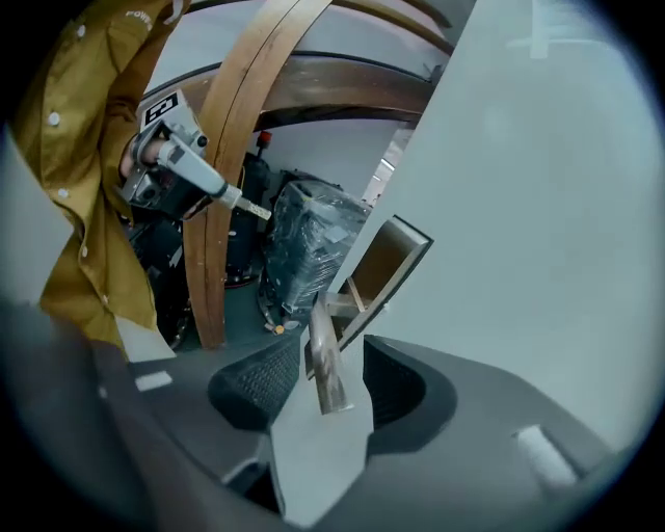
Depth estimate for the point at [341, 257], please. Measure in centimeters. 94.4 centimeters
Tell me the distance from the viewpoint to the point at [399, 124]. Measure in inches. 69.3 inches
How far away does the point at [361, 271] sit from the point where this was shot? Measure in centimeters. 21.7 centimeters
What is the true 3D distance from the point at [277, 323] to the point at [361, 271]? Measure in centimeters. 114.9 centimeters
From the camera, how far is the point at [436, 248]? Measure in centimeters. 13.0 centimeters
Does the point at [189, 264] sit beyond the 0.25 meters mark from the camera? yes
